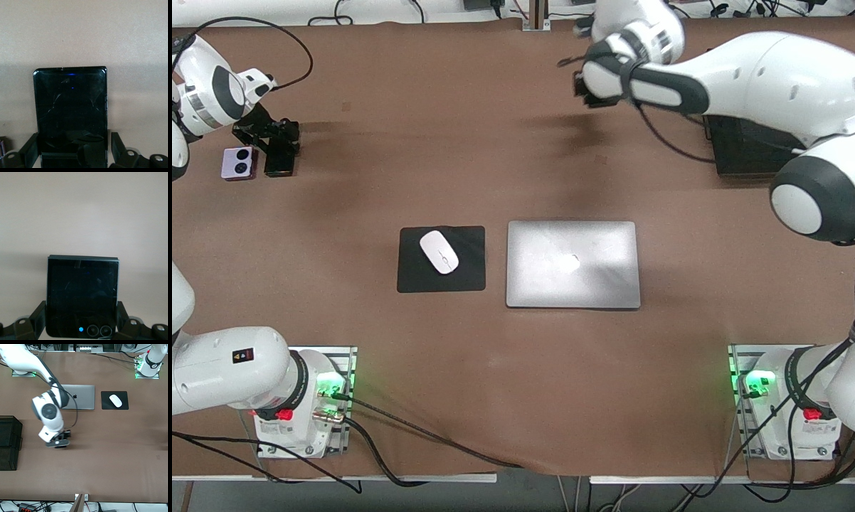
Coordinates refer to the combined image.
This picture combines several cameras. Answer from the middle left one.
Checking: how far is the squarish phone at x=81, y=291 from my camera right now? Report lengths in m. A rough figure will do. Approximately 0.13 metres.
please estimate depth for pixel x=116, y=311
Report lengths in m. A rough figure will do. Approximately 0.13 metres.
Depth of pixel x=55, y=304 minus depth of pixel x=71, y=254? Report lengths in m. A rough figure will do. Approximately -0.14 metres.
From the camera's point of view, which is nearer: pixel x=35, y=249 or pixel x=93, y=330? Pixel x=93, y=330.
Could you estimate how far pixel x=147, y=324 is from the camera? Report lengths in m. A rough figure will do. Approximately 0.29 metres.
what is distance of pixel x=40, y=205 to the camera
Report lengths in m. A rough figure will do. Approximately 0.28 metres.
